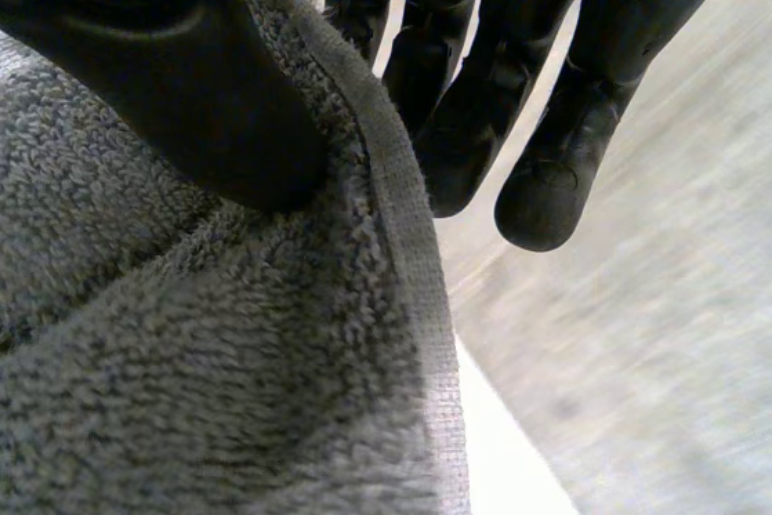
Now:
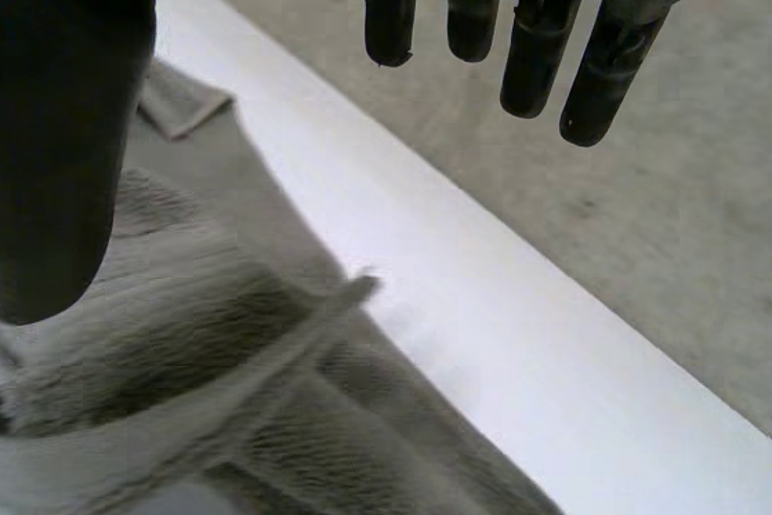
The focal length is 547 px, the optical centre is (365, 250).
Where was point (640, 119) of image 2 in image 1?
[634, 348]
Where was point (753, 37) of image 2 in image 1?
[744, 313]
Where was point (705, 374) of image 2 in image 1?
out of view
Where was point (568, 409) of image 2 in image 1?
out of view
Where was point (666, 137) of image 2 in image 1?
[653, 372]
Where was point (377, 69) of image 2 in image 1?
hidden
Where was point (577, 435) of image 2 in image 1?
out of view
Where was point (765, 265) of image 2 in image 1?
out of view
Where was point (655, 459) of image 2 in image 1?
out of view
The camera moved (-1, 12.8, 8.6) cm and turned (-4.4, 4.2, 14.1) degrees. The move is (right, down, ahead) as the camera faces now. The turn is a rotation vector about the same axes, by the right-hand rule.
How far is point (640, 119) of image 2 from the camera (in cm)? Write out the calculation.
In image 1: (634, 348)
Lens distortion: small
Without the rotation = (634, 348) rotated by (4.4, -4.2, -14.1) degrees = (595, 242)
Parallax in y = 242 - 119 = 123 px
Pixels from centre = 242 - 250 = -8 px
Depth = (focal length * move down - pixels from centre * move ahead) / parallax = (547 * 12.8 - (-8) * 8.6) / 123 = (7001.6 - (-68.8)) / 123 = 7070.4 / 123 = 57.5 cm
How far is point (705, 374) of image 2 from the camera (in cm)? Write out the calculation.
In image 1: out of view, so can't triangulate
Depth: about 57.3 cm
